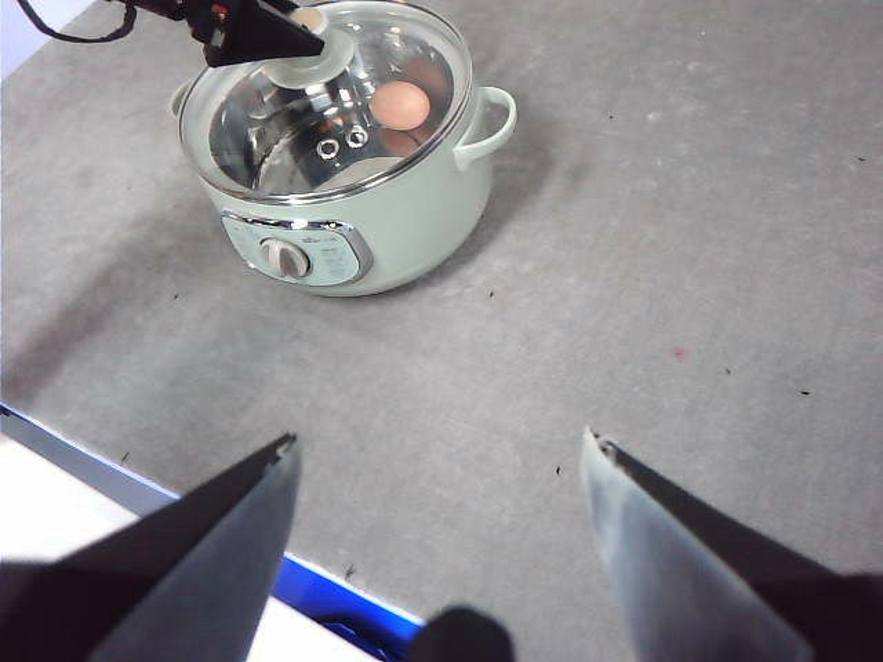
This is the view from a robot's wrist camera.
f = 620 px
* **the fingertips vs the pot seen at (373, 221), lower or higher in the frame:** lower
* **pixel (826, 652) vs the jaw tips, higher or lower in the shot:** lower
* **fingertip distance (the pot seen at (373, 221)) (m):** 0.343
